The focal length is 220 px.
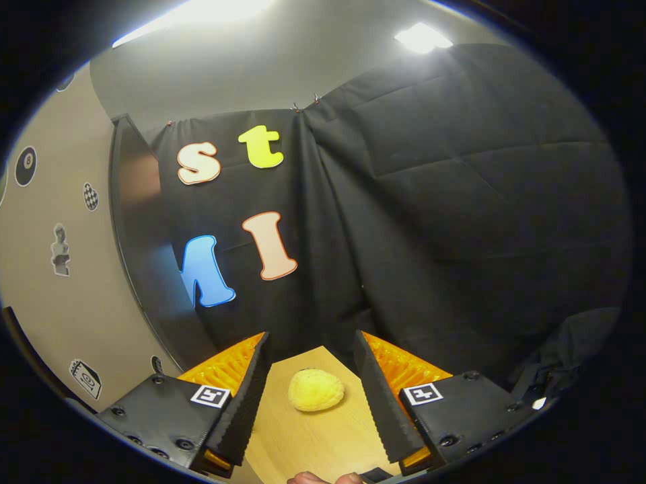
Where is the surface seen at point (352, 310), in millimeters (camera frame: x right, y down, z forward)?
(46, 119, 311)

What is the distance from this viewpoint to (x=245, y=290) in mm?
265

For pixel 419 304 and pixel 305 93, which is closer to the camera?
pixel 419 304

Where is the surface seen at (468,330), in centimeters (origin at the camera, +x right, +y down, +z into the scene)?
(19.3, 12.9, 21.2)

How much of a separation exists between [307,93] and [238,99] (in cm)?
14.9

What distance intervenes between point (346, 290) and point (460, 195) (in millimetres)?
215

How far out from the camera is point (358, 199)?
29.0 centimetres

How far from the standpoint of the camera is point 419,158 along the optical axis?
22.3 centimetres

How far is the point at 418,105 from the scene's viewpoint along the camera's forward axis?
20.5cm

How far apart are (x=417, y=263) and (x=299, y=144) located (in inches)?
11.16

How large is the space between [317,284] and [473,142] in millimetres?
300

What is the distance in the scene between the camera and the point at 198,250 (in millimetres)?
239

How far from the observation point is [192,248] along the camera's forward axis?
23.5 centimetres

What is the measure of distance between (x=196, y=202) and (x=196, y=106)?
0.696ft

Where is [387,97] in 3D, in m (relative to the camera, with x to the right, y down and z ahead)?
(0.094, -0.231, 0.229)

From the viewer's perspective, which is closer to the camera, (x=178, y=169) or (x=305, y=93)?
(x=178, y=169)

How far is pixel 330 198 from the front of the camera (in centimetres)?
31.6

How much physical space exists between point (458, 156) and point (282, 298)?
30.8cm

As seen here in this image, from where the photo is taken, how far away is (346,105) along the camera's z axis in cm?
27.2

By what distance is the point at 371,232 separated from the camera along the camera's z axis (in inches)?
11.18
